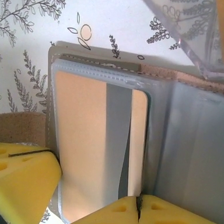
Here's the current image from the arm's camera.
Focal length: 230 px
- lens-to-point (0, 24) distance: 6 inches
- lens-to-point (114, 41) distance: 4 inches
- point (198, 119) distance from viewpoint: 3 inches
- distance from camera to point (182, 66): 3 inches
- lens-to-point (192, 17) distance: 3 inches
- measured distance point (192, 17) to point (173, 87): 1 inch
